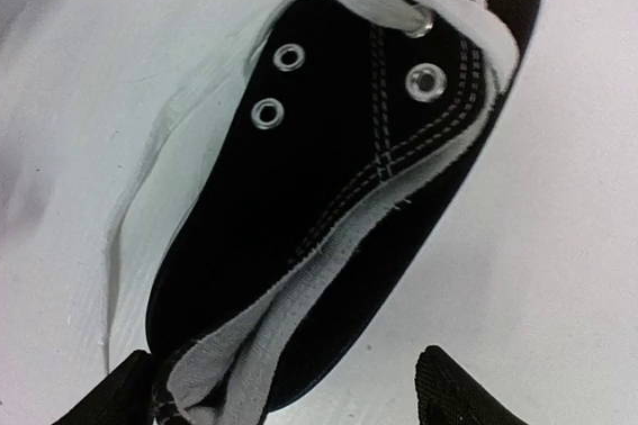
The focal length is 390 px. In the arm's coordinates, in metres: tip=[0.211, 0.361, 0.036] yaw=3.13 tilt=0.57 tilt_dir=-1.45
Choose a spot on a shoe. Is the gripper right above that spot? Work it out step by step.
Shoe: at (353, 162)
Spot straight below the gripper: (296, 367)
Gap right in the image ≈ 0.014 m
Gap up in the image ≈ 0.054 m
Image right, in the arm's axes = (cos(yaw), sin(yaw)) = (cos(3.13), sin(3.13)) = (-1.000, 0.012)
Image up, in the arm's axes = (-sin(yaw), cos(yaw)) = (-0.012, -1.000)
Move = gap right · image right + gap up · image up = 0.014 · (-1.000, 0.012) + 0.054 · (-0.012, -1.000) = (-0.015, -0.054) m
New position = tip + move = (0.211, 0.361) + (-0.015, -0.054) = (0.196, 0.307) m
Distance to move = √((-0.015)² + (-0.054)²) = 0.056 m
Lined up (within 0.02 m)? 0.056 ≥ 0.02, so no
